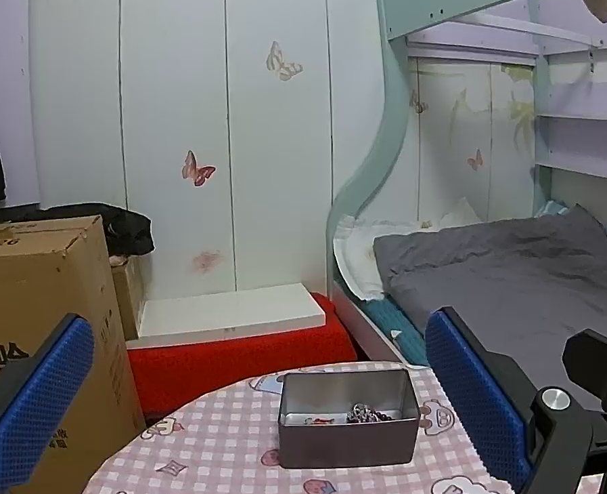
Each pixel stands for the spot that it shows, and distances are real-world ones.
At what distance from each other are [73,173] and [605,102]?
2.17 metres

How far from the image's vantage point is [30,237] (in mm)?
840

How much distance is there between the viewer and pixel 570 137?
1.62m

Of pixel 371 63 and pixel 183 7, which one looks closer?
pixel 183 7

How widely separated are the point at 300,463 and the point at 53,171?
1.38 metres

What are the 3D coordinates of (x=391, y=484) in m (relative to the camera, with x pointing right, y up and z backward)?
(0.093, -0.242, -0.370)

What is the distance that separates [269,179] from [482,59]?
1.10m

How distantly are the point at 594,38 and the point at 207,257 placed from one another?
6.282 feet

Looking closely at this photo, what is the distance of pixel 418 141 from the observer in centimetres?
165.7

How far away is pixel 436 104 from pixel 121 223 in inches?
51.87

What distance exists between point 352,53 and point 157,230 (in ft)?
3.30

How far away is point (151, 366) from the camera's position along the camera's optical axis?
1.24 metres

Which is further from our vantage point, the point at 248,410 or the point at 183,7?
the point at 183,7

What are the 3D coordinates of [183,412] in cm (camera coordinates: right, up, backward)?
(-14.6, -21.3, -48.7)

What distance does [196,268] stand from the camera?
5.142 ft

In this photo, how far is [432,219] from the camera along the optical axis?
1769 mm

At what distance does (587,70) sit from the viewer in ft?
4.75

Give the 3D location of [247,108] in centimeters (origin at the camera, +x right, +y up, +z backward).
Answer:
(-20.0, 50.1, -144.9)

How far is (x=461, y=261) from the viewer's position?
1.41m

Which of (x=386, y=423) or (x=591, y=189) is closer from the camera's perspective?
(x=386, y=423)

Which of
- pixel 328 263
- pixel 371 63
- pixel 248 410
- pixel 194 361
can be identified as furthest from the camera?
pixel 328 263

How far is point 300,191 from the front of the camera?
159.1cm

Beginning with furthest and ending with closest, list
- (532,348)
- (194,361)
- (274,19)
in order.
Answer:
(274,19) → (194,361) → (532,348)
